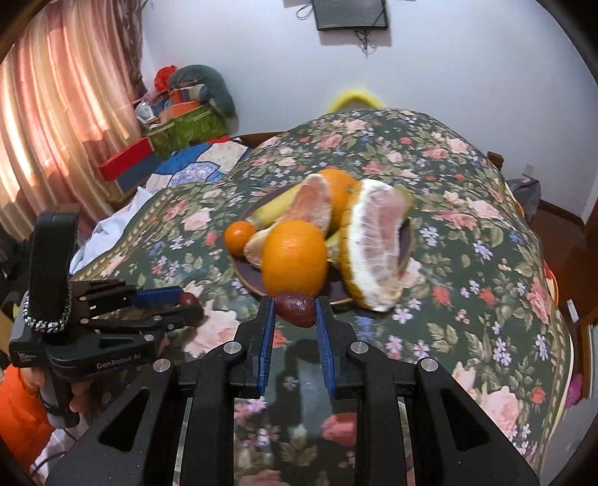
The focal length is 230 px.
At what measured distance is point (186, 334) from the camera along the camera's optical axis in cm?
18.6

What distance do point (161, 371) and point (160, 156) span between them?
1802 millimetres

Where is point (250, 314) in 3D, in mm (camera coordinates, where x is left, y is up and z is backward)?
(37, -59, -200)

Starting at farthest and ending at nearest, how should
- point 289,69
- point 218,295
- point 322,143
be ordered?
point 289,69 > point 322,143 > point 218,295

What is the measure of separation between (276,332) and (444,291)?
152 millimetres

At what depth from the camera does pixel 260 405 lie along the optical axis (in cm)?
13.2

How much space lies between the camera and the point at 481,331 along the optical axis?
0.139 metres

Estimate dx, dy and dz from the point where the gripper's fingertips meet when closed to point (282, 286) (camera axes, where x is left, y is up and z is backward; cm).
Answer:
(0.8, 1.0, -2.9)

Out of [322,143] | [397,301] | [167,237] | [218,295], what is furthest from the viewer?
[322,143]

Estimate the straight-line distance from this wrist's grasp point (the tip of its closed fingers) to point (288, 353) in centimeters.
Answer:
5.4

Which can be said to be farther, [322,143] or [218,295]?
[322,143]

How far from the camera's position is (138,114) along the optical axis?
4.232 feet

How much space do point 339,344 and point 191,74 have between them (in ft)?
5.958

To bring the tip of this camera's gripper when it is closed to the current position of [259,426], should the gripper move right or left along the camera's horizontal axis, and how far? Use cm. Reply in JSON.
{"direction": "left", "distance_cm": 2.3}

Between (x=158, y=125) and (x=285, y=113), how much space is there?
911 millimetres

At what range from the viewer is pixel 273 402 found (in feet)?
0.439

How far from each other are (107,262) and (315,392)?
1.298 ft

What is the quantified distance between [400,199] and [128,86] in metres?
2.112

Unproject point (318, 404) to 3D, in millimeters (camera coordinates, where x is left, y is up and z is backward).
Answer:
(-17, -105, -129)

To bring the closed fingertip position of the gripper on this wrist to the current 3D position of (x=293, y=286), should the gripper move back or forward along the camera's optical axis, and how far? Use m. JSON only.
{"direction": "forward", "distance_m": 0.027}

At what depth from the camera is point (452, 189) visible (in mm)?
296

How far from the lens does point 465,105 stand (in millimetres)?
866

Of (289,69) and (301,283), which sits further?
(289,69)

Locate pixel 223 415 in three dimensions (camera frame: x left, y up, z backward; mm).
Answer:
(19, -47, -50)

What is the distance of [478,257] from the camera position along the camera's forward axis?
0.193 m

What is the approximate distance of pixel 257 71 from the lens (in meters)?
1.202

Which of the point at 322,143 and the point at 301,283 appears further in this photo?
the point at 322,143
